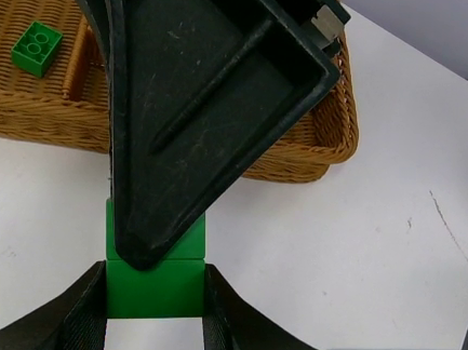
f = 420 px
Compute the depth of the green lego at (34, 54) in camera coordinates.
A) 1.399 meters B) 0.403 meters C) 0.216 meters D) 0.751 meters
B
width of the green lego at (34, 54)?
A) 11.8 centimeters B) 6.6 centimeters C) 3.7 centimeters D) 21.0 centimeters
C
